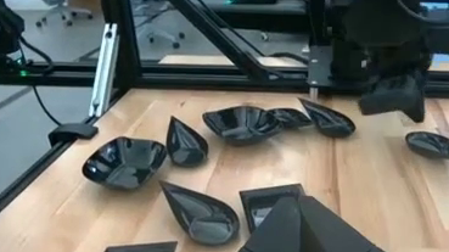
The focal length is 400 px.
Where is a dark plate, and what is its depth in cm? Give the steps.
Location: (243, 124)
Opposite edges: (211, 130), (278, 120)
Span in pixels = √((278 - 211)² + (130 - 120)²) = 68 px
Actual span ≈ 8.5 cm
Distance = focal length · actual span / span in pixels = 400 · 8.5 / 68 = 50.0 cm
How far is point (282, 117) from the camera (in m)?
0.528
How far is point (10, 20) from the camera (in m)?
0.672
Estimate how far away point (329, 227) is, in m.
0.084
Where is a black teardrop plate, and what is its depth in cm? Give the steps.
Location: (127, 160)
Opposite edges: (88, 158), (158, 167)
Span in pixels = √((158 - 88)² + (167 - 158)²) = 71 px
Actual span ≈ 7.4 cm
Distance = focal length · actual span / span in pixels = 400 · 7.4 / 71 = 41.7 cm
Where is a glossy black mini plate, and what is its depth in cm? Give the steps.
Location: (206, 217)
Opposite edges: (171, 207), (237, 231)
Span in pixels = √((237 - 171)² + (231 - 207)²) = 70 px
Actual span ≈ 6.7 cm
Distance = focal length · actual span / span in pixels = 400 · 6.7 / 70 = 38.3 cm
